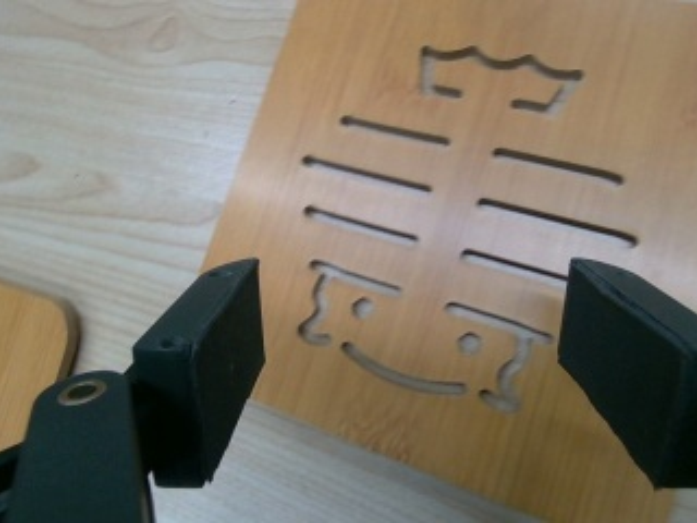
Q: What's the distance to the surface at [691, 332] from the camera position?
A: 64 mm
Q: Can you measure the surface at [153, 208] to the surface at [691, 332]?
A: 157 mm
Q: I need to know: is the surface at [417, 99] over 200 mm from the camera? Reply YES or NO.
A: NO
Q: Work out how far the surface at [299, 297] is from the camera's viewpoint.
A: 144 mm
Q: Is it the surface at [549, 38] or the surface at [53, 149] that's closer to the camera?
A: The surface at [549, 38]
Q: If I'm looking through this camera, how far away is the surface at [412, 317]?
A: 133 mm
